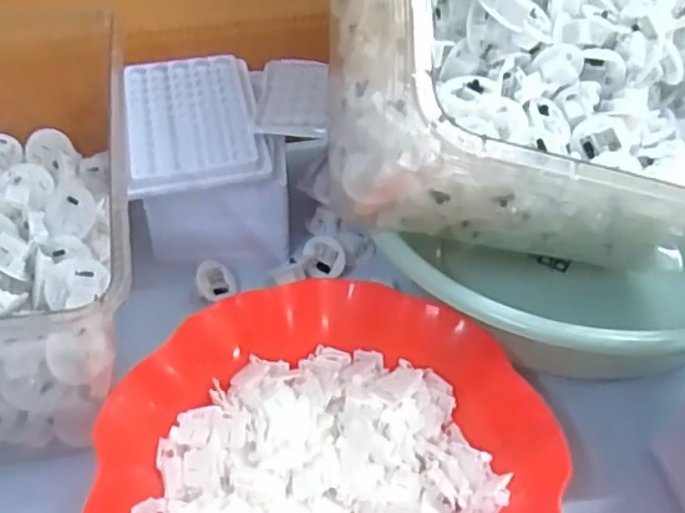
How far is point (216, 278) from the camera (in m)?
0.50
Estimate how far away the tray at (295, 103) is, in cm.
50.7
